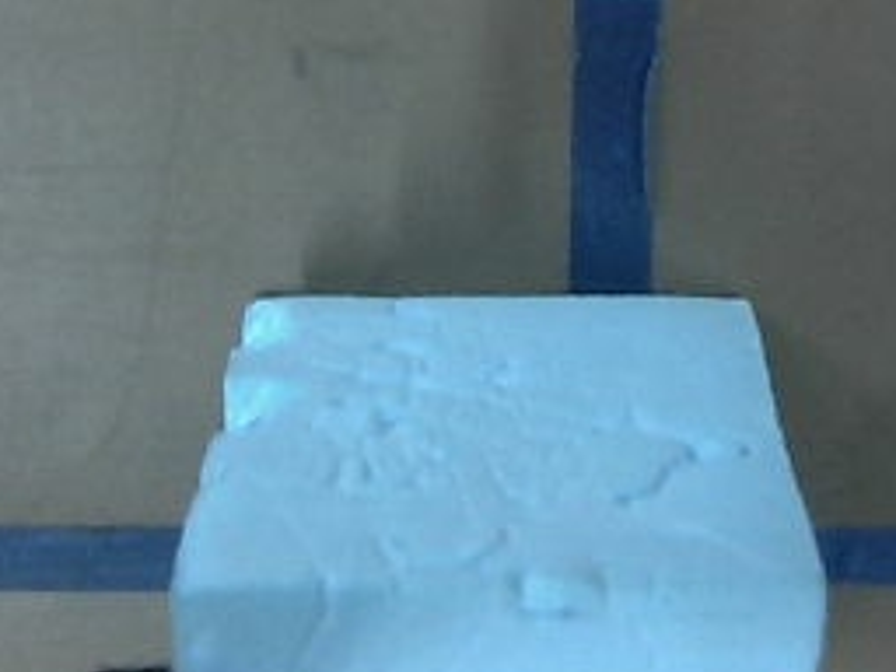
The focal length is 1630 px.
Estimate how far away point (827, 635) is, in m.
0.216
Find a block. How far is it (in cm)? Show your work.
Pixel: (502, 579)
Edge pixels: (173, 623), (820, 623)
Size in the image = 820 - 173 = 647 px
Actual size ≈ 5.7 cm
Depth = focal length · actual size / size in the image = 1630 · 5.7 / 647 = 14.4 cm
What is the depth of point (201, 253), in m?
0.196
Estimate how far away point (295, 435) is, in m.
0.166
